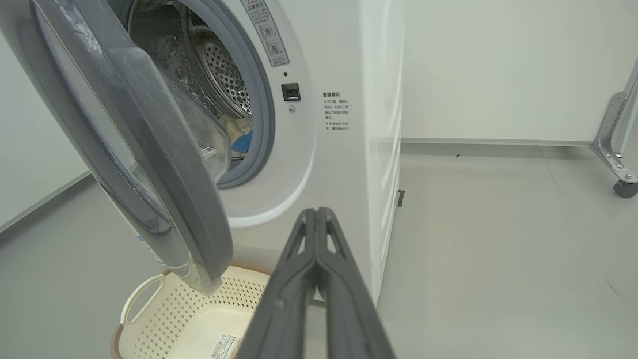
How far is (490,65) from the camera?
2.704 ft

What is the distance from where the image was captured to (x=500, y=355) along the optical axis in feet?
1.630

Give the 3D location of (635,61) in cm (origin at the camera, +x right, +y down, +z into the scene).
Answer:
(85.8, -31.9, 72.6)

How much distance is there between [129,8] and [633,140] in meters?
1.487

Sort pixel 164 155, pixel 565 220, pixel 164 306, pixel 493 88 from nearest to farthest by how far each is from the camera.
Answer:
pixel 164 155
pixel 164 306
pixel 565 220
pixel 493 88

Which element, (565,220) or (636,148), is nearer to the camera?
(565,220)

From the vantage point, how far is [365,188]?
0.381 meters

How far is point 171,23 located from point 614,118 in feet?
4.079

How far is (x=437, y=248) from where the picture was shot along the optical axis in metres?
0.715

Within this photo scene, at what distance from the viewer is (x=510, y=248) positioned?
681mm

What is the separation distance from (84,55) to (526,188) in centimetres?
102.7

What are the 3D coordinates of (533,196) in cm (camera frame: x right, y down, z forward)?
(61.9, 4.9, 81.3)

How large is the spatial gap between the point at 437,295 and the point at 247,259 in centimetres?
41.1

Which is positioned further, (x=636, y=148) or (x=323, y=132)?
(x=636, y=148)

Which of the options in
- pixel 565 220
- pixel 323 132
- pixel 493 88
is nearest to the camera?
pixel 323 132

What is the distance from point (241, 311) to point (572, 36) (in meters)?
1.089

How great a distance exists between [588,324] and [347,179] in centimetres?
55.7

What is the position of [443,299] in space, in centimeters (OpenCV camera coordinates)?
(26.3, 25.5, 60.1)

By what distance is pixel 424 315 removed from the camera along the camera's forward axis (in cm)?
57.8

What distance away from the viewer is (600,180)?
826mm

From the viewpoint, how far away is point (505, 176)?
906 mm

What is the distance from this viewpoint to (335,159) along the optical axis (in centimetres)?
36.9
